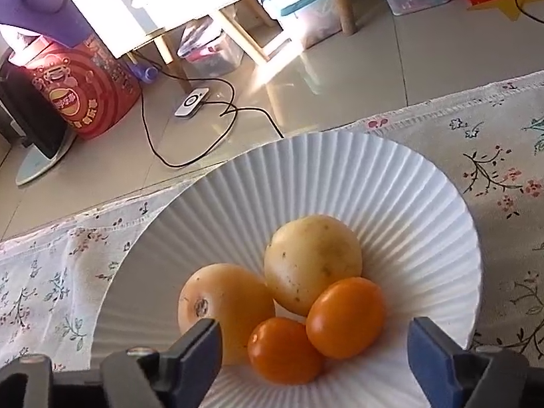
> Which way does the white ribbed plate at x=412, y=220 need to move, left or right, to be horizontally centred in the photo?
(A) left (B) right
A
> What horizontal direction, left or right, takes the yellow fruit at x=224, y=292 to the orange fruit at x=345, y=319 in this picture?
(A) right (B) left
A
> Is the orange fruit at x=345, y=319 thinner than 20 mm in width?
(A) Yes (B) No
B
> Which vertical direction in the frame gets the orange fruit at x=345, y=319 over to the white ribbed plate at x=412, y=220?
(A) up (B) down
A
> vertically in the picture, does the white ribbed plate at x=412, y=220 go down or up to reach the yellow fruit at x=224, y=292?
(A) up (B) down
B
